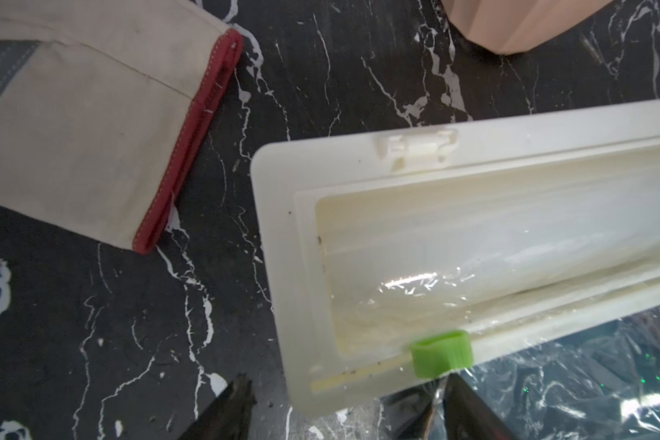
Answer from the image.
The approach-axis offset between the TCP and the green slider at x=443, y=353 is 0.8 centimetres.
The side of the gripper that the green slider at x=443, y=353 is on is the right.
